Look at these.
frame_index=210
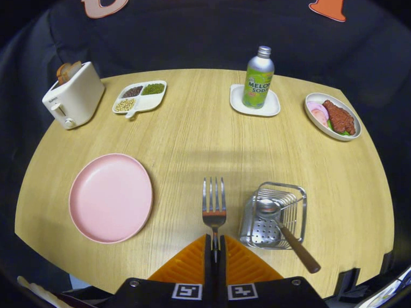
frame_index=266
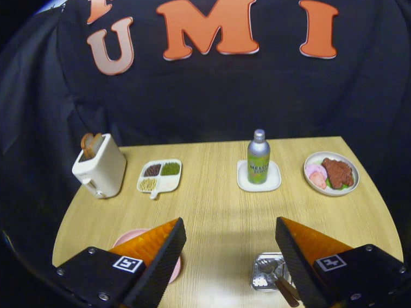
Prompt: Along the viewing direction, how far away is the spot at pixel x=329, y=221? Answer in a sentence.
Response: The range from the camera to the spot at pixel x=329, y=221 is 348 mm.

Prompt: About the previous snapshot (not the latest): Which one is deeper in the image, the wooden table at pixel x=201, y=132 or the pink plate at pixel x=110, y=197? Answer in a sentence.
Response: Seen from the camera, of the pink plate at pixel x=110, y=197 and the wooden table at pixel x=201, y=132 the further one is the wooden table.

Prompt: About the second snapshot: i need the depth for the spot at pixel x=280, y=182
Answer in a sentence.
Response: Looking through the camera, the spot at pixel x=280, y=182 is about 482 mm away.

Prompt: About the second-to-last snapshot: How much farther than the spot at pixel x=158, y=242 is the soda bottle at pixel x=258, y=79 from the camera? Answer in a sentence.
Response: The offset in depth of the soda bottle at pixel x=258, y=79 relative to the spot at pixel x=158, y=242 is 89 mm.

